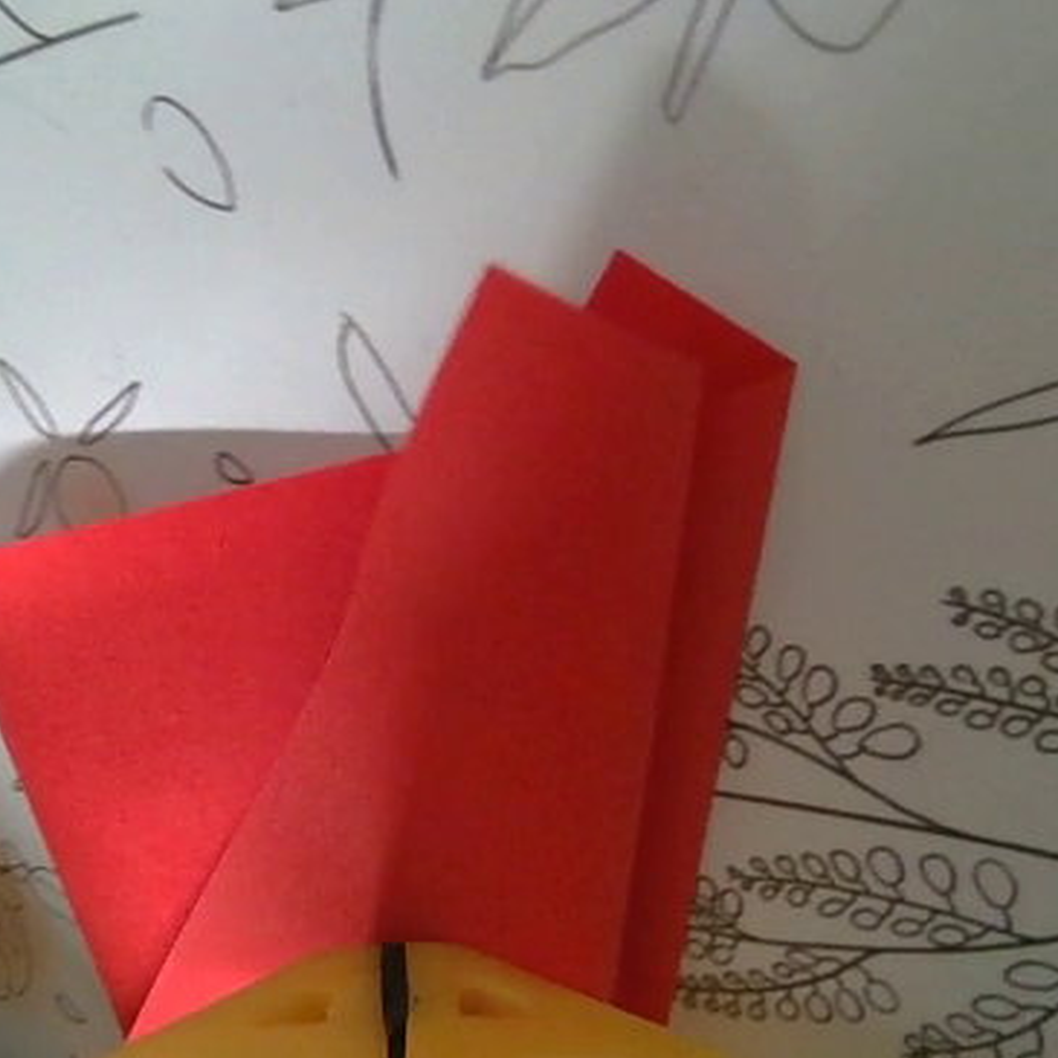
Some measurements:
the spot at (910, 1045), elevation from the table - 0.0 cm
